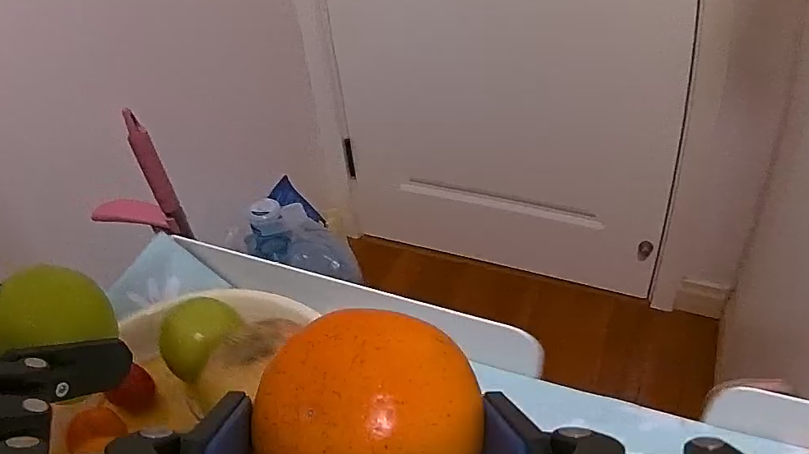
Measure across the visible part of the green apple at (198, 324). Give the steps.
Real size ≈ 5.0 cm
Edge pixels: (165, 364), (219, 300)
Size in pixels = sqrt((219 - 165)^2 + (364 - 300)^2) = 84 px
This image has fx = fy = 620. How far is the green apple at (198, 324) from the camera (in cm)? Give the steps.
Distance from the camera = focal length * real size / size in pixels = 620 * 5.0 / 84 = 36.9 cm
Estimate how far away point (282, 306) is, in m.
0.375
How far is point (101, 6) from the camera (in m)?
0.826
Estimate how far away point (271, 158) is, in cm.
133.2
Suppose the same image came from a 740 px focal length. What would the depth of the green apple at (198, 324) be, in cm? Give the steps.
Distance from the camera = focal length * real size / size in pixels = 740 * 5.0 / 84 = 44.0 cm
